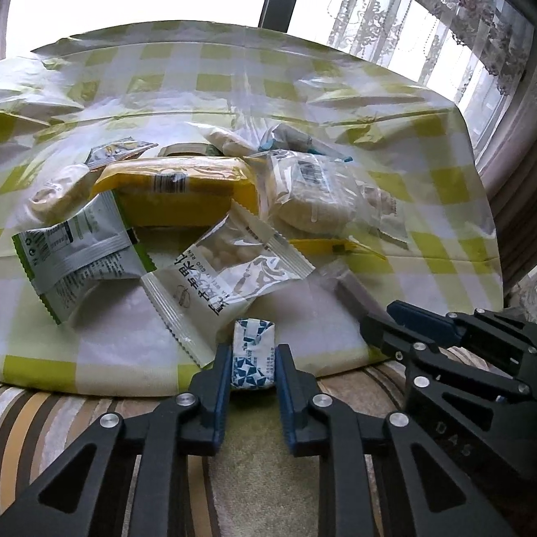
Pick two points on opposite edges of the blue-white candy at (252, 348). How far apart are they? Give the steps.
True size: about 3.5 cm
Edge pixels: (252, 390), (253, 318)
Apparent size = sqrt((253 - 252)^2 + (390 - 318)^2) = 72 px
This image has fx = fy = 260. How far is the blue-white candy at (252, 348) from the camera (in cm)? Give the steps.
Depth = focal length * true size / apparent size = 260 * 3.5 / 72 = 12.6 cm
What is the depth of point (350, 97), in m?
0.318
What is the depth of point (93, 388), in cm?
10.5
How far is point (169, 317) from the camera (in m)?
0.133
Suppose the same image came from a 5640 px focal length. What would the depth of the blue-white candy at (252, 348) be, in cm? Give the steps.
Depth = focal length * true size / apparent size = 5640 * 3.5 / 72 = 274.2 cm
